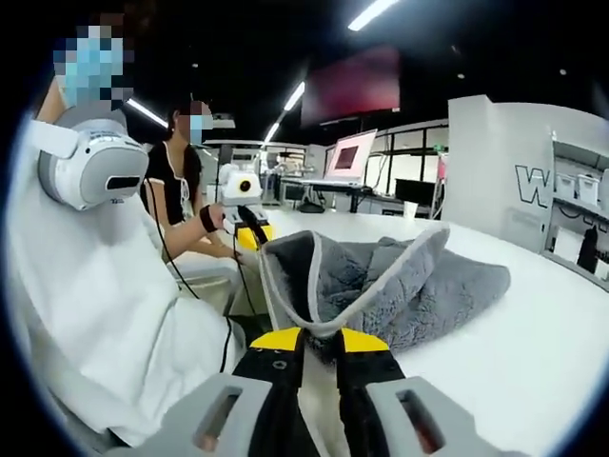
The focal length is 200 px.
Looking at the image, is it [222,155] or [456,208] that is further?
[222,155]

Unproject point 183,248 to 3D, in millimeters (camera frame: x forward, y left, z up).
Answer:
(416, 324, -29)

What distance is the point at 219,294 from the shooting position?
23.06 inches

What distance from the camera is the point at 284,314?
17.5 centimetres

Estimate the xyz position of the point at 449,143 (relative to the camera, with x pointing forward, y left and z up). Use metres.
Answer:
(2.215, -1.963, 1.370)

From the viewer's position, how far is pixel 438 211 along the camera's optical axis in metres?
2.49

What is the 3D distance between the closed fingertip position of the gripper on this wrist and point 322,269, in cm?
6.1

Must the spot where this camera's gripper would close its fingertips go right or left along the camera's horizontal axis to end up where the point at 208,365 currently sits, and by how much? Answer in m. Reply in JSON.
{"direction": "left", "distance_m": 0.144}

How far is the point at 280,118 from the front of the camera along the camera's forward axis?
4.32 m

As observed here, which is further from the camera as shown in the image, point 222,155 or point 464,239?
point 222,155

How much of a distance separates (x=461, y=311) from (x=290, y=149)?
241.63 inches

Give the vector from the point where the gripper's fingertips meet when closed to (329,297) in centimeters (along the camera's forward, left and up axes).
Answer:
(4.7, -0.2, 0.1)

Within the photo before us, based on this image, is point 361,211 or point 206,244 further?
point 361,211

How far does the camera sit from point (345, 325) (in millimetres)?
112

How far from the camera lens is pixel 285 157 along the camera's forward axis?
5.64 metres

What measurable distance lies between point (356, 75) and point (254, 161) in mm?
5526

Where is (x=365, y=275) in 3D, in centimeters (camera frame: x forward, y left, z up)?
(19.2, -5.0, -3.8)

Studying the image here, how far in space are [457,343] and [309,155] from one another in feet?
19.20

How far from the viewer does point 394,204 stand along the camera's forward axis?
2458 millimetres

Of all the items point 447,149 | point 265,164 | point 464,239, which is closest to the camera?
point 464,239

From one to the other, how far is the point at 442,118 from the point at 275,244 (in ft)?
13.51

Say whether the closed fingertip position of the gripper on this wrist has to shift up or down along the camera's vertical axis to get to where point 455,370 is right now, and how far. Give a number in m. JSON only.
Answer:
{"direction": "down", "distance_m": 0.050}

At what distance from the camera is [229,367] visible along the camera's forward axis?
0.22 metres

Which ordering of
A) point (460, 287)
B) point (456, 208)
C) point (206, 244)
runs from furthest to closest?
point (456, 208) → point (206, 244) → point (460, 287)

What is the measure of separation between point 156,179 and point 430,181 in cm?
398.8

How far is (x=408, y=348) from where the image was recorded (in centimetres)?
13.2

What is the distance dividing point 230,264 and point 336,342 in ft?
1.56
